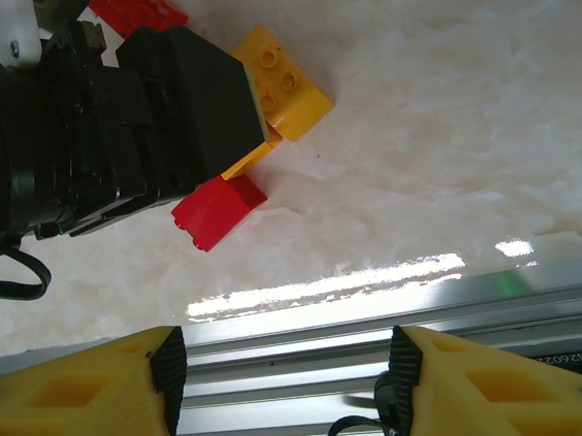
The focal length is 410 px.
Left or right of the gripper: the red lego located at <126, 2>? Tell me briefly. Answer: I'm going with left.
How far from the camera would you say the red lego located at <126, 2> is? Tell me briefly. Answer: Somewhere near 22.6cm.
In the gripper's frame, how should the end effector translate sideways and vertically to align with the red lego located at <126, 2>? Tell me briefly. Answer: You'd move 8.9cm to the left and 7.0cm up.
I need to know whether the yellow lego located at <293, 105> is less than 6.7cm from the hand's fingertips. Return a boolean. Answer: false
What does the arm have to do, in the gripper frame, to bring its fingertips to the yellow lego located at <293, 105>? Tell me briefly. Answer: Shift 0.4cm to the right, 2.0cm up and 14.6cm forward.
